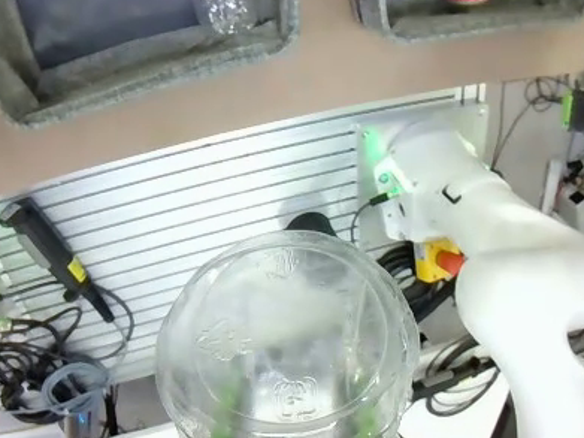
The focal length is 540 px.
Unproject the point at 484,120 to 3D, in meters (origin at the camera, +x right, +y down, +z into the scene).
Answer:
(0.323, -0.170, 0.866)

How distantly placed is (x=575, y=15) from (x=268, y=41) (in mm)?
369

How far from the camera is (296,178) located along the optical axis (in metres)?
0.838

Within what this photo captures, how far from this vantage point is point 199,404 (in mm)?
89

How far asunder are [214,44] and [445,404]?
951mm

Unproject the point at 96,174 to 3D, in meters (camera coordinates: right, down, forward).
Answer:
(-0.273, -0.067, 0.728)

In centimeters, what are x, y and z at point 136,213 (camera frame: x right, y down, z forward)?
(-23.0, -1.1, 78.3)

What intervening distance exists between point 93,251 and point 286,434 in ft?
2.540

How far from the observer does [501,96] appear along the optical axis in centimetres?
178.7

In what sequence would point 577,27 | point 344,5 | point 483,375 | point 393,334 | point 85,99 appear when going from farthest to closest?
point 483,375
point 577,27
point 344,5
point 85,99
point 393,334

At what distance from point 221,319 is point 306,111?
1.771 feet

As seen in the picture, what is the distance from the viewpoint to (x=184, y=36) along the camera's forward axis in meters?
0.521

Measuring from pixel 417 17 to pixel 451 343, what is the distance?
71.4cm

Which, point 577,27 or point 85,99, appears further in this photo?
point 577,27

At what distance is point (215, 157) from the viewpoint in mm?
774

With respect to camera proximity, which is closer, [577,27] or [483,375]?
[577,27]

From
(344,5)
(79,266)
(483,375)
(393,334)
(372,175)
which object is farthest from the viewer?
(483,375)

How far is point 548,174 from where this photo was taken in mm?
2064

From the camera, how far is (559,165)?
2.049 metres

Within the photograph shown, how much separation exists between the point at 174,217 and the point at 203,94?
11.18 inches

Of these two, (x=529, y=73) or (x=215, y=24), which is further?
(x=529, y=73)

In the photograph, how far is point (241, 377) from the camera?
91 millimetres

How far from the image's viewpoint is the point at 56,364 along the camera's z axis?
0.871 m
